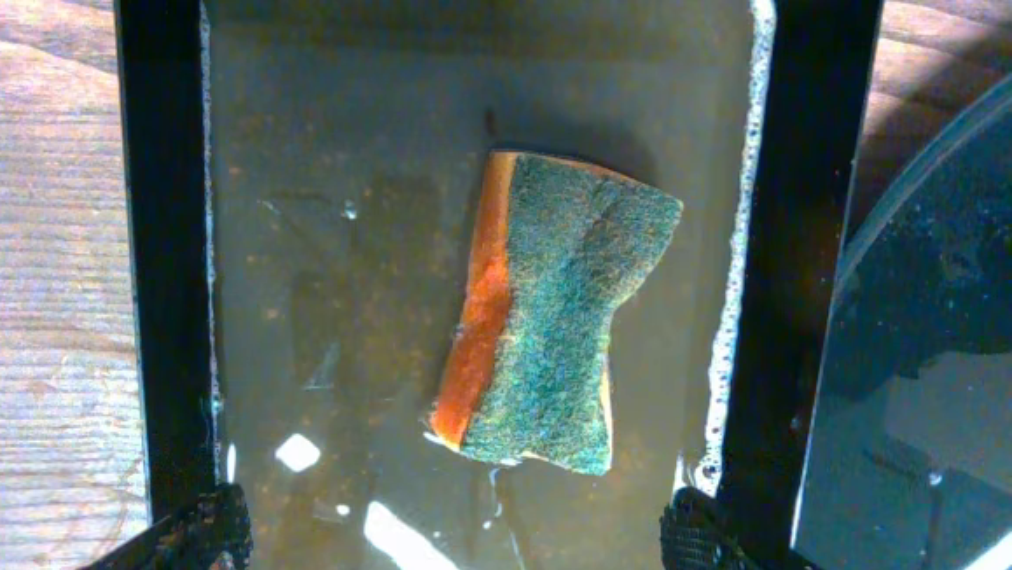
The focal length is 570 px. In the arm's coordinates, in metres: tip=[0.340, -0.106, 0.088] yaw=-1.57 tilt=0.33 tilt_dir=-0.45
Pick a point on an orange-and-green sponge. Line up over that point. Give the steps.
Orange-and-green sponge: pixel (549, 315)
Spot straight below the gripper: (412, 372)
Offset right in the image: about 0.037 m
Offset up in the image: about 0.023 m
Image right, in the arm's axes = (cos(yaw), sin(yaw)) = (cos(-1.57), sin(-1.57)) = (0.001, -1.000)
Image up, in the arm's axes = (-sin(yaw), cos(yaw)) = (1.000, 0.001)
Move = offset right * image right + offset up * image up = 0.037 * (0.001, -1.000) + 0.023 * (1.000, 0.001) = (0.023, -0.037) m
New position = tip + move = (0.340, -0.106) + (0.023, -0.037) = (0.363, -0.143) m
Length of the move = sqrt(0.023^2 + (-0.037)^2) = 0.044 m
Lined up to begin with (within 0.02 m)? 0.044 >= 0.02, so no
